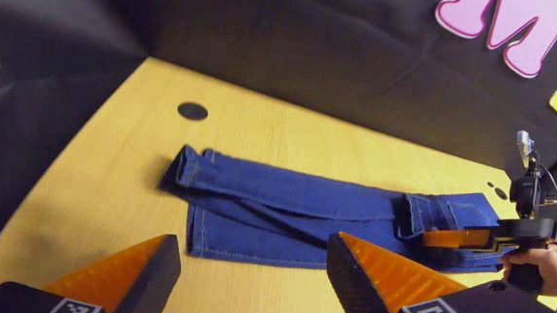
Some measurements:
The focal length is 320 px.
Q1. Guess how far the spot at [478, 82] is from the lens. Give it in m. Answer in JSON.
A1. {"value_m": 0.538}

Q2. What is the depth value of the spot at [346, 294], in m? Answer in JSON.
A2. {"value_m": 0.121}

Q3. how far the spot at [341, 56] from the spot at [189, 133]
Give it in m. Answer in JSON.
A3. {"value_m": 0.299}

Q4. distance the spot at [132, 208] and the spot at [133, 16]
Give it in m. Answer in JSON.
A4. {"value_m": 0.356}

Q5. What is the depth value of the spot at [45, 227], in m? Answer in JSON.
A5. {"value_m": 0.270}

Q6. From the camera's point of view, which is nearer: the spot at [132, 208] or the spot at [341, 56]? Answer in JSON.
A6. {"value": "spot at [132, 208]"}

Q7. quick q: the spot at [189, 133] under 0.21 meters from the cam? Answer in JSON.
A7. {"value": false}

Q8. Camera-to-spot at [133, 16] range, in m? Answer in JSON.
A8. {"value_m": 0.429}

